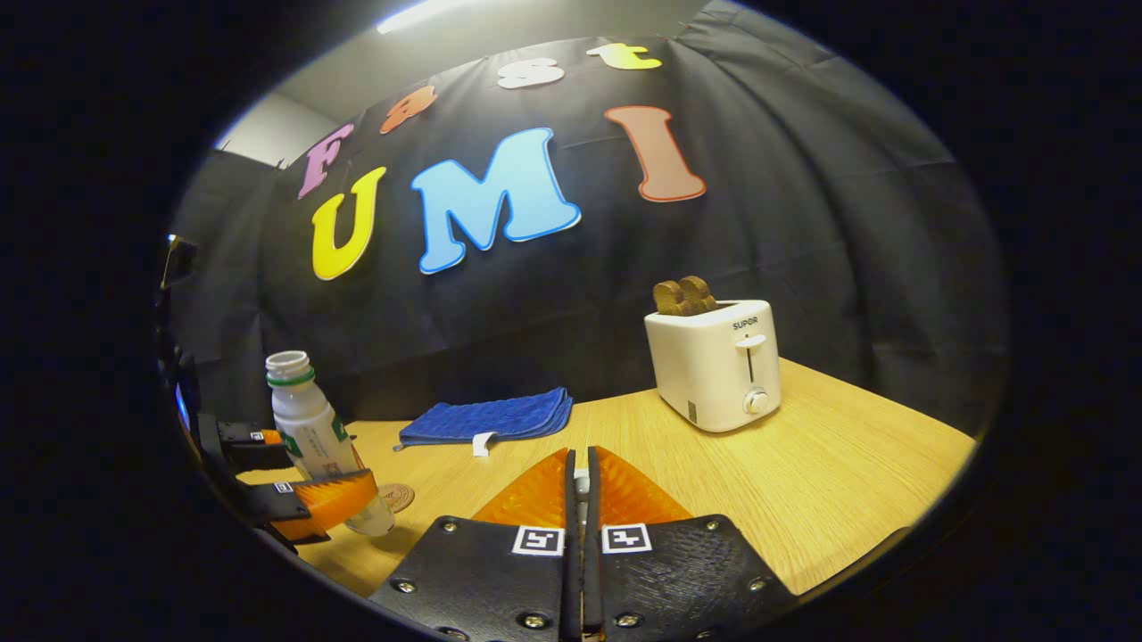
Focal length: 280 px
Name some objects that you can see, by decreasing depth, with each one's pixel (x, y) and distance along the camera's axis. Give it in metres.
- blue letter M: [519, 169], 0.486 m
- blue towel: [542, 415], 0.448 m
- white toaster: [718, 369], 0.271 m
- round wooden coaster: [398, 496], 0.248 m

